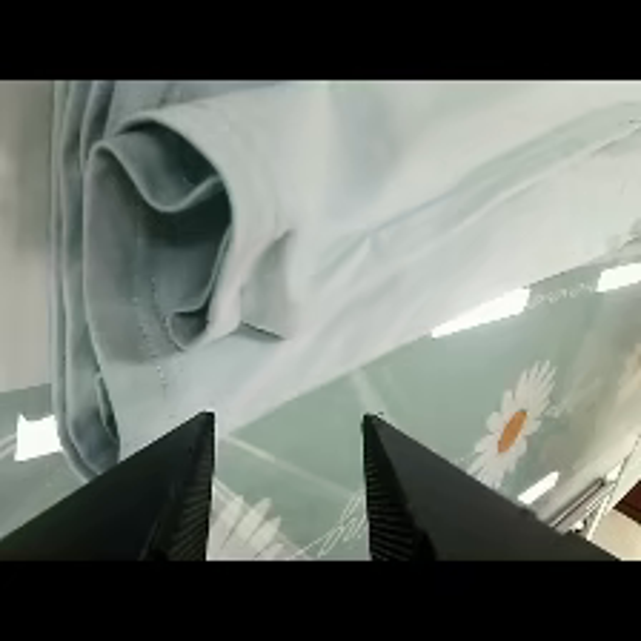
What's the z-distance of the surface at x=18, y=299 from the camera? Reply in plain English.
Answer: 17.8 cm or so.
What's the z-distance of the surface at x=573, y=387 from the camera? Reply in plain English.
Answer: 58.4 cm or so.
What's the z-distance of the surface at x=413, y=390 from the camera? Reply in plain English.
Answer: 36.7 cm or so.
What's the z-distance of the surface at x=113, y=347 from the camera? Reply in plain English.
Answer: 20.8 cm or so.
